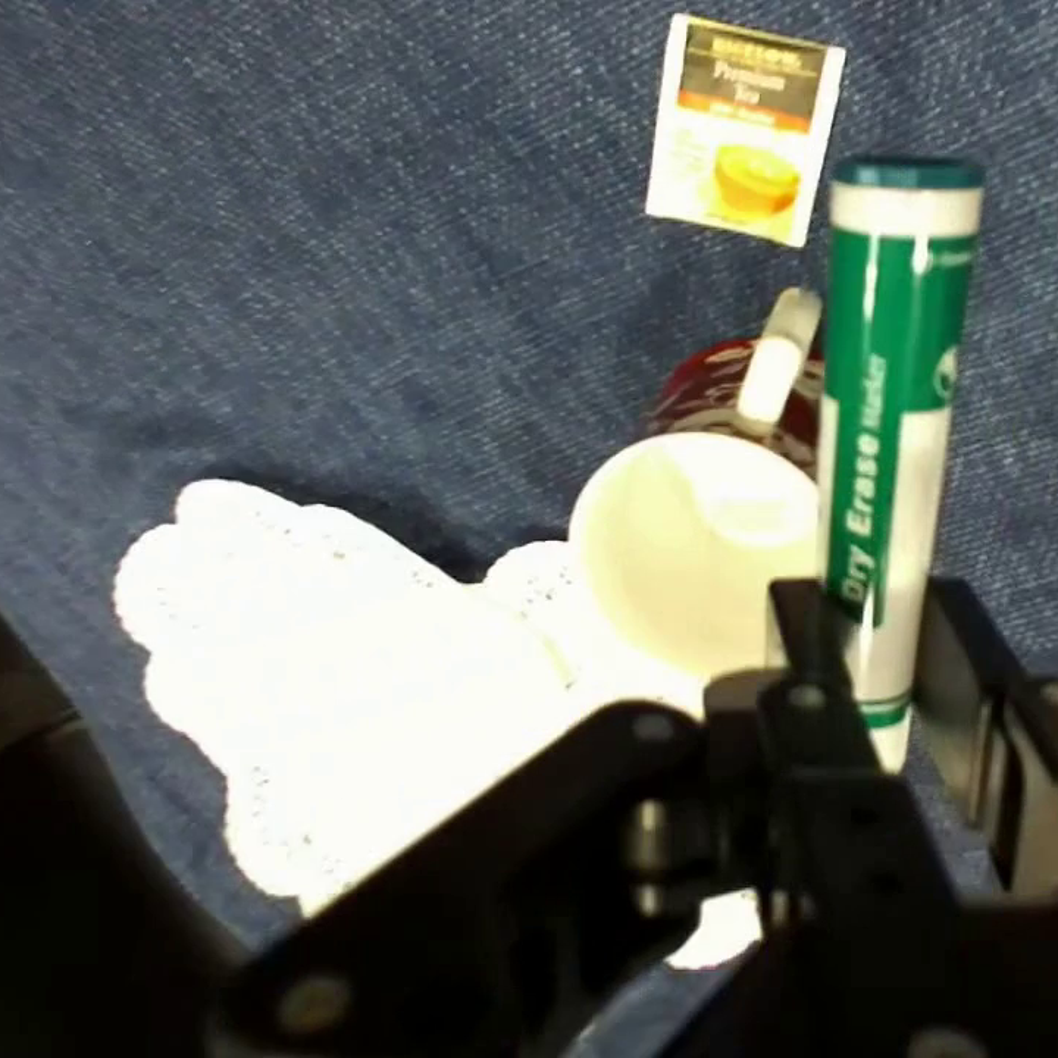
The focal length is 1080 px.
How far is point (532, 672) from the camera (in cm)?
46.9
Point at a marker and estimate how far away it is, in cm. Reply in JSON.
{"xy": [907, 200], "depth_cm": 14.0}
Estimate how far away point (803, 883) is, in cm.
9.2
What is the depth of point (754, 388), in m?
0.304
